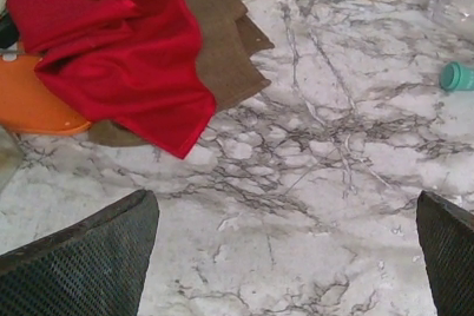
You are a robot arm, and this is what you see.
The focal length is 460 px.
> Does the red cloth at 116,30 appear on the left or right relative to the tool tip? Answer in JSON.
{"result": "left"}
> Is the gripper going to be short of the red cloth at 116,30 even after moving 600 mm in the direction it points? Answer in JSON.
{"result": false}
